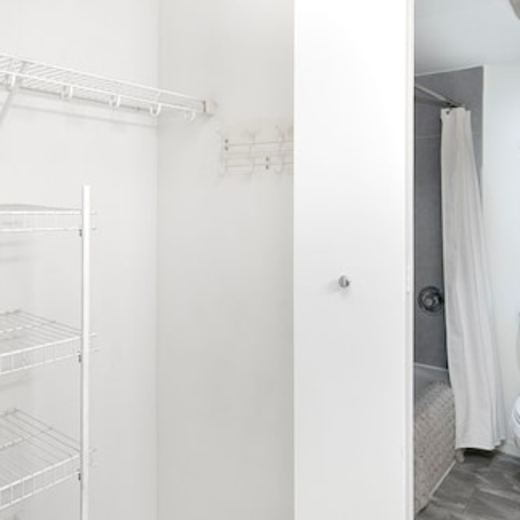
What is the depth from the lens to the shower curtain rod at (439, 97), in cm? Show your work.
Opposite edges: (414, 84), (458, 107)
Physical size parallel to the image plane ≈ 24.0 cm
Size in pixels = sqrt((458 - 414)^2 + (107 - 84)^2) = 50 px
Focal length ≈ 530 px
Distance = focal length * physical size / size in pixels = 530 * 24.0 / 50 = 254.4 cm
